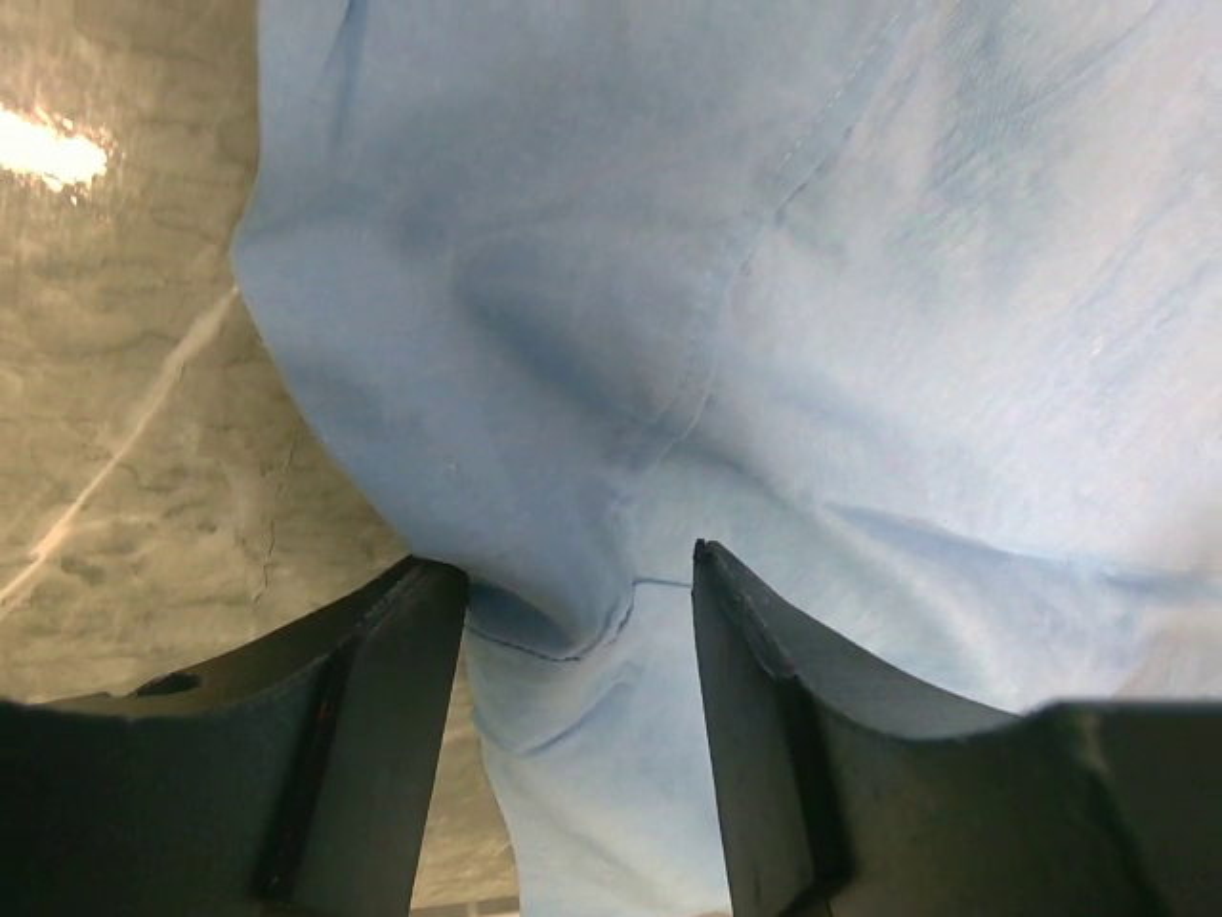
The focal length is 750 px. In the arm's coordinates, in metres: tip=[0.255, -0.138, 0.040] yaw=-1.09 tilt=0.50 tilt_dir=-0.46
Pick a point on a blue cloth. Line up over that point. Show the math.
Blue cloth: at (833, 287)
Spot straight below the gripper: (534, 477)
Offset right in the image ≈ 0.073 m
Offset up in the image ≈ 0.035 m
Image right, in the arm's axes = (cos(yaw), sin(yaw)) = (cos(-1.09), sin(-1.09)) = (0.462, -0.887)
Image up, in the arm's axes = (-sin(yaw), cos(yaw)) = (0.887, 0.462)
Move = offset right × image right + offset up × image up = 0.073 × (0.462, -0.887) + 0.035 × (0.887, 0.462) = (0.065, -0.049) m
New position = tip + move = (0.255, -0.138) + (0.065, -0.049) = (0.320, -0.187) m
Length of the move = √(0.065² + (-0.049)²) = 0.081 m
Lined up before the move (within 0.02 m)? 0.081 ≥ 0.02, so no
